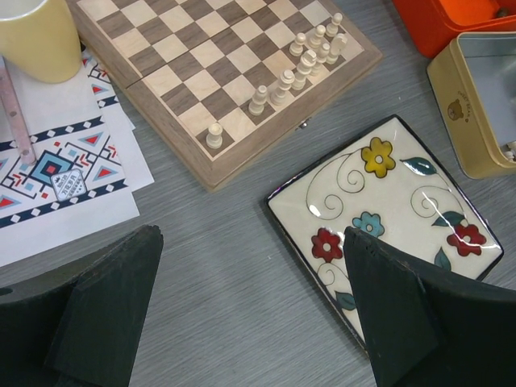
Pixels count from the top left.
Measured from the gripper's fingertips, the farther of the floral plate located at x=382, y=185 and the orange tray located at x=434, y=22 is the orange tray.
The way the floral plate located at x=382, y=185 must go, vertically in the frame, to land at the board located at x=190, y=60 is up.
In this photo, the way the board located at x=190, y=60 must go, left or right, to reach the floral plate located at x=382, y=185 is right.
